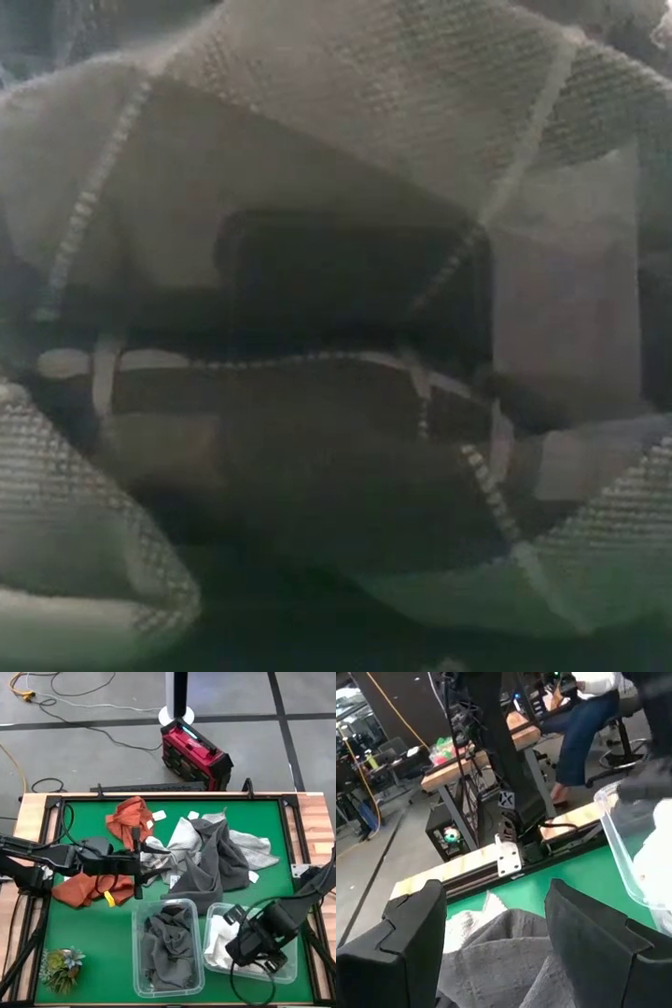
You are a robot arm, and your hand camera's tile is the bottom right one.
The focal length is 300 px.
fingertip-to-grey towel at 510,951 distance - 231 mm.
